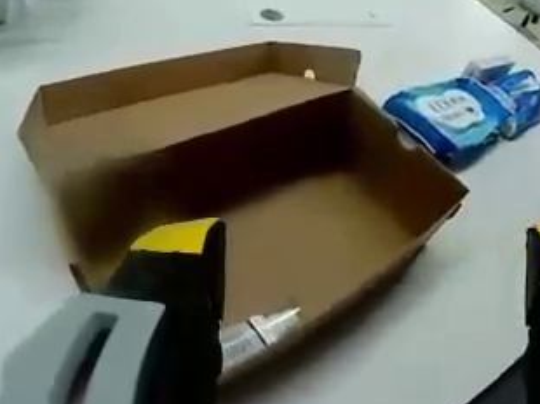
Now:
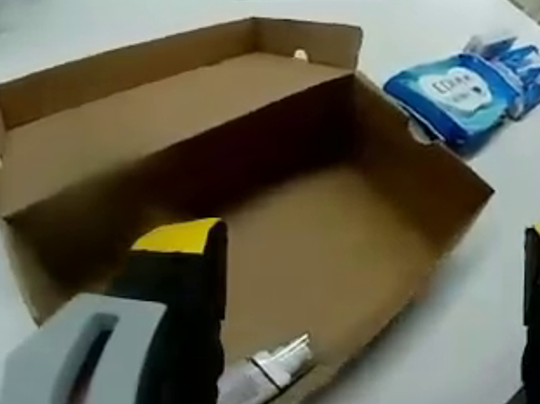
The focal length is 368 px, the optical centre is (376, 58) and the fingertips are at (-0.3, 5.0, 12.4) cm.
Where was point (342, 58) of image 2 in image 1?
[342, 76]
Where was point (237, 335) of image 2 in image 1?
[238, 303]
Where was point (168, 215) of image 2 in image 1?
[174, 210]
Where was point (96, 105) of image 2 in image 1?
[130, 108]
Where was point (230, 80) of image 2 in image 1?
[246, 93]
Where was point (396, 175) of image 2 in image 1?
[384, 177]
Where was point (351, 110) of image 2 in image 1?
[348, 121]
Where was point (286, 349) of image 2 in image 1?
[280, 318]
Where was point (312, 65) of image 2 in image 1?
[318, 82]
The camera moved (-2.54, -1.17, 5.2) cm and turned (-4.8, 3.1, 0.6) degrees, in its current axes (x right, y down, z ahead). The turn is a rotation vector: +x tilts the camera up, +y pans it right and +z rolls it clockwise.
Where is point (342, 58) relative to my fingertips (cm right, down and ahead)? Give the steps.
In image 1: (342, 76)
Lens distortion: small
Corrected for the turn = (342, 76) rotated by (4.8, -3.1, -0.6) degrees = (322, 46)
Parallax in x = 322 - 342 = -20 px
Pixels from centre = 322 - 376 = -54 px
Depth = (focal length × move right - pixels from centre × move ahead) / parallax = (368 × (-2.54) - (-54) × 5.2) / (-20) = (-934.72 - (-280.8)) / (-20) = -653.92 / (-20) = 32.7 cm
Right of the camera = (x - centre x) × depth / focal length = (342 - 376) × 32.7 / 368 = -3.0 cm
Down from the camera = (y - centre y) × depth / focal length = (58 - 58) × 32.7 / 368 = 0.0 cm
Offset = (right, down, depth) - fingertips = (-3.0, 0.0, 32.7) - (-0.3, 5.0, 12.4) = (-2.7, -5.0, 20.3) cm
Between the fingers? no
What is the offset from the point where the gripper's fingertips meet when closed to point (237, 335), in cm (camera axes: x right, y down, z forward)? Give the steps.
In image 1: (238, 303)
Lens distortion: too large to triangulate
Depth by eye ≈ 17.8 cm
Right of the camera ≈ -9.2 cm
Down from the camera ≈ 18.3 cm
Offset = (right, down, depth) - fingertips = (-9.2, 18.3, 17.8) - (-0.3, 5.0, 12.4) = (-8.9, 13.3, 5.4) cm
Between the fingers? no
